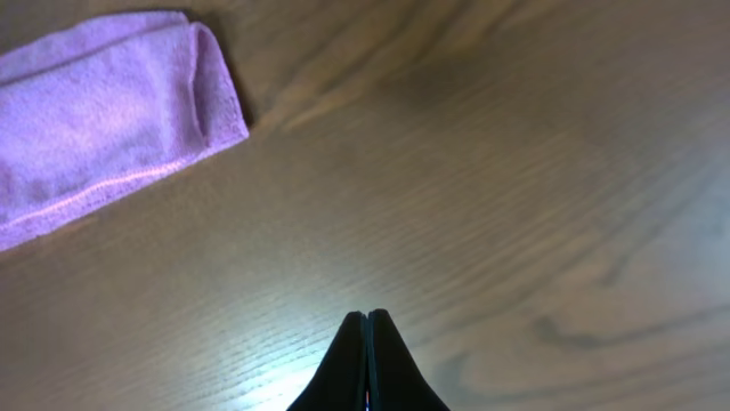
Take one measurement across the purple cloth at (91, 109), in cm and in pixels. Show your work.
Real size ≈ 11.1 cm
Opposite edges: (58, 32), (128, 192)
Apparent size = √((128 − 58)² + (192 − 32)²) = 175 px
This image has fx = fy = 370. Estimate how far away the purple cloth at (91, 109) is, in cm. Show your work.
Depth = focal length × real size / apparent size = 370 × 11.1 / 175 = 23.5 cm
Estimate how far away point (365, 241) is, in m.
0.240
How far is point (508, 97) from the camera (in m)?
0.237
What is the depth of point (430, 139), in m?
0.238
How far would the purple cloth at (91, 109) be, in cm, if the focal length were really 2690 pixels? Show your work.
Depth = focal length × real size / apparent size = 2690 × 11.1 / 175 = 170.6 cm
